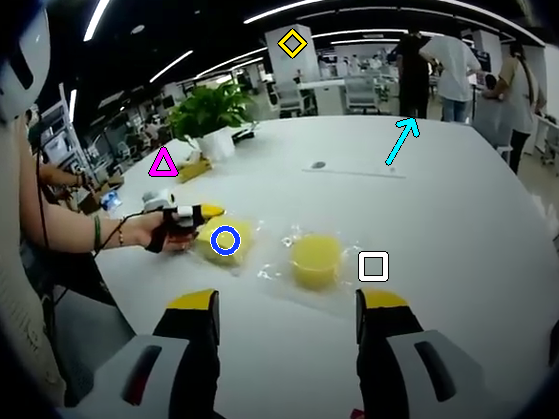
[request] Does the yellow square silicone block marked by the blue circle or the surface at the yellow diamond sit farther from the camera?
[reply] surface at the yellow diamond
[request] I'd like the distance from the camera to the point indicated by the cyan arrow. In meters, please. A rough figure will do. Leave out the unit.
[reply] 0.75
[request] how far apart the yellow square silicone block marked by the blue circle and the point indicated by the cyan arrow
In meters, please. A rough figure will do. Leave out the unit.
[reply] 0.96
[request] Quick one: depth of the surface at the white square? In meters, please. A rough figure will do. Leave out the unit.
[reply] 0.28
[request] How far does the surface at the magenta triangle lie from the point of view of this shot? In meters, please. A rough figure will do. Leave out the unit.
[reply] 1.13
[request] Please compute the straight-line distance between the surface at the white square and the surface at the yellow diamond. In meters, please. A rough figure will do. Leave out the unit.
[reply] 5.60
